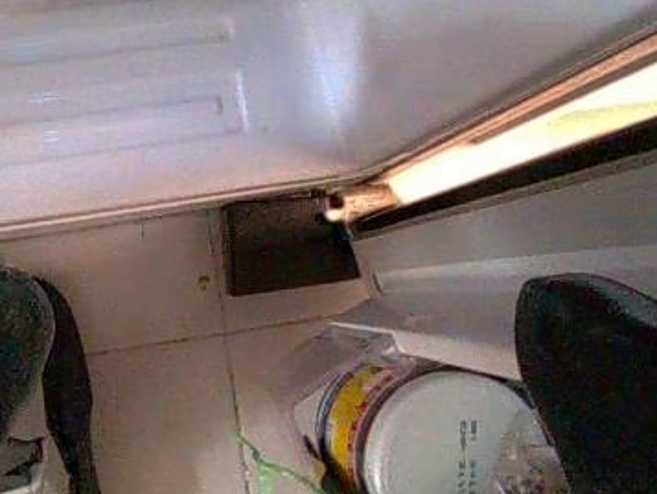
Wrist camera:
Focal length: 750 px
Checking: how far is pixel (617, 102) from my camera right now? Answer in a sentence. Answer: In camera coordinates, pixel (617, 102) has a depth of 24.2 centimetres.
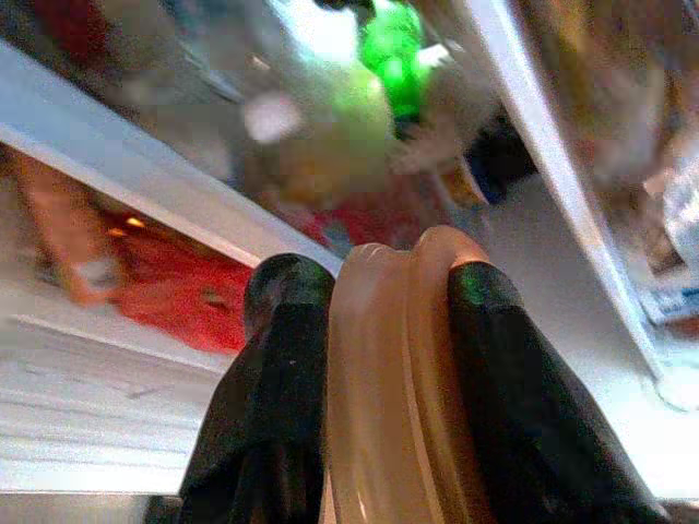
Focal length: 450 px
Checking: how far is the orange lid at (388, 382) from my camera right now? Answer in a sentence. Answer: In camera coordinates, the orange lid at (388, 382) has a depth of 6.9 centimetres.
